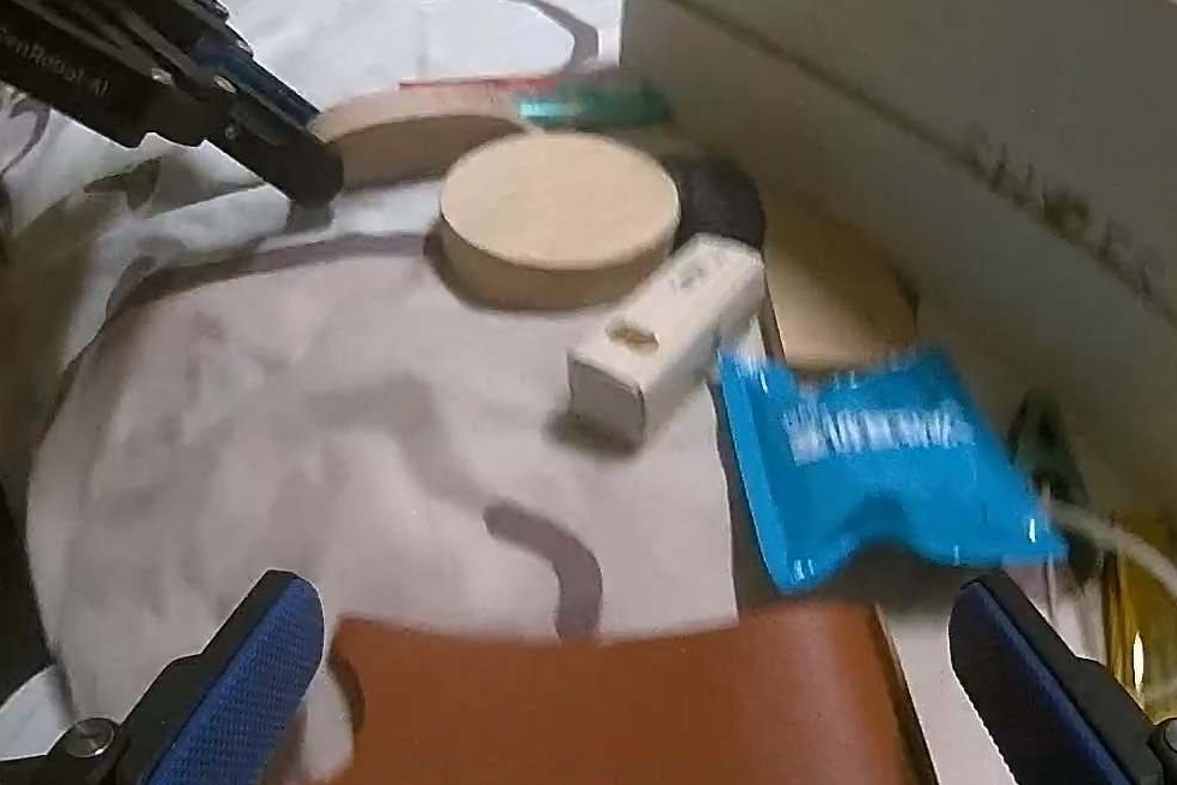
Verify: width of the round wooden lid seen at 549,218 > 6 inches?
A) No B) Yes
A
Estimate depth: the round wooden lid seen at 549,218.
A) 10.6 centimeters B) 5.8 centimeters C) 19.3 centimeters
C
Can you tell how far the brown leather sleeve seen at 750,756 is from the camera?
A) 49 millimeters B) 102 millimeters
B
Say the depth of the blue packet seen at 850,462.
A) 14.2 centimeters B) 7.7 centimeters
A
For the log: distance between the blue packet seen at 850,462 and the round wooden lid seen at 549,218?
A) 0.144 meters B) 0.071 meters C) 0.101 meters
C
